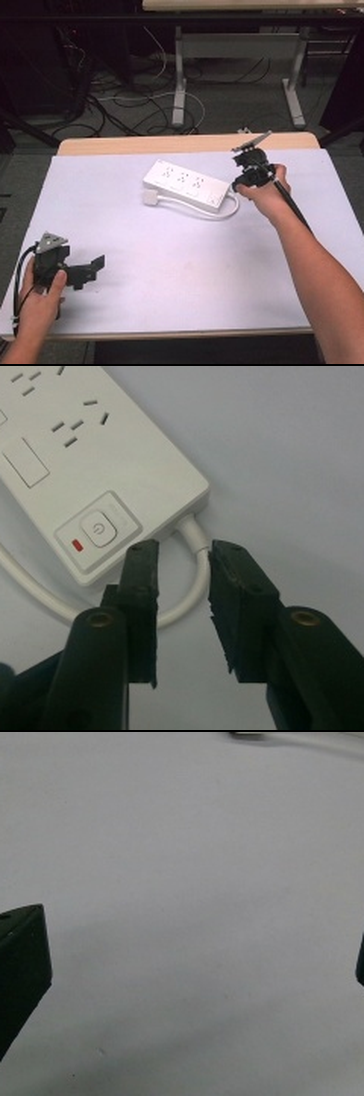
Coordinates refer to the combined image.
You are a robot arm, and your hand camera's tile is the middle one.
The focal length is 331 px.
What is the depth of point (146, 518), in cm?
16.9
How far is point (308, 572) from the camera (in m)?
0.18
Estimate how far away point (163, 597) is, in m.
0.18
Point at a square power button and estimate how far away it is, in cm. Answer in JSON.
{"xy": [96, 529], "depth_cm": 16.7}
